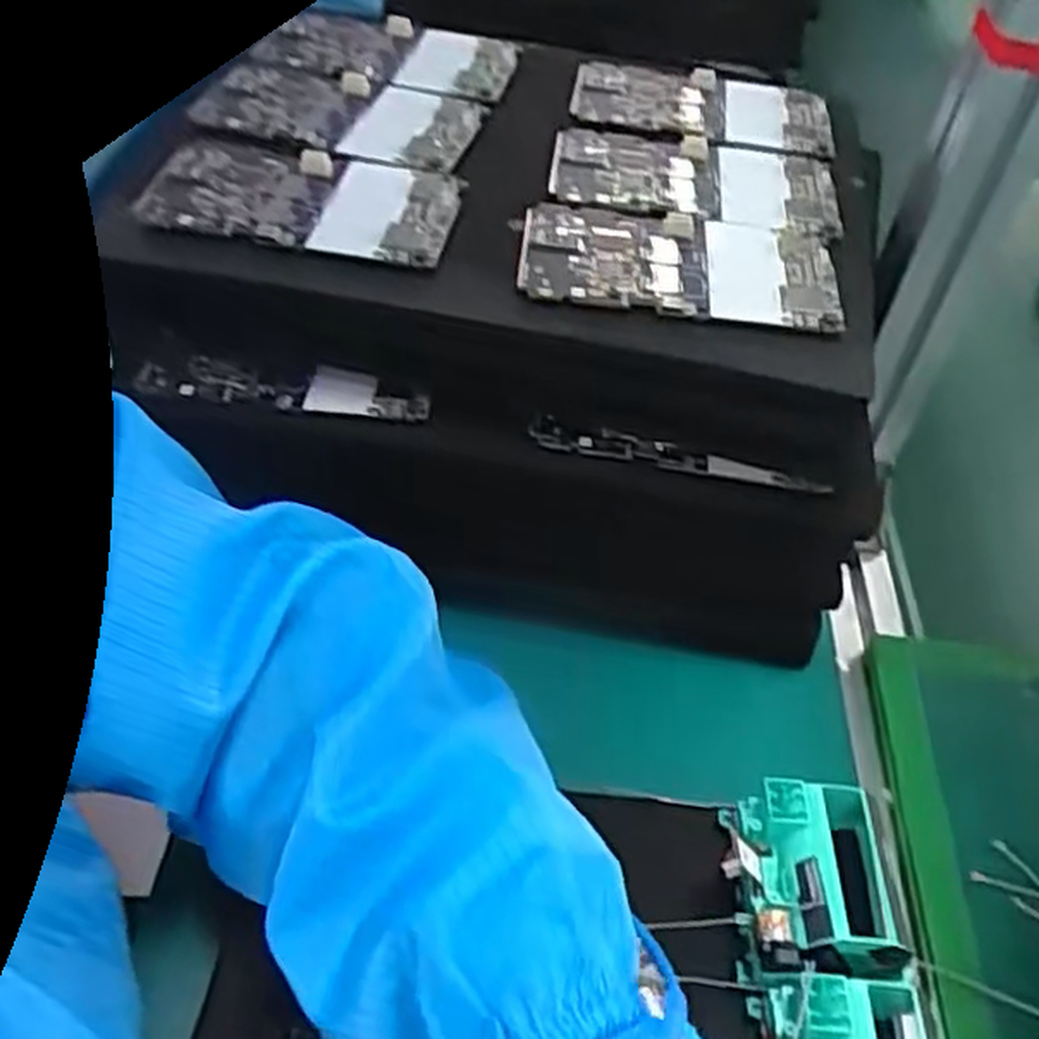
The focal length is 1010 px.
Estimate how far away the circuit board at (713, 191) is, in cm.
46.0
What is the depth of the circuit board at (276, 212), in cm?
41.7
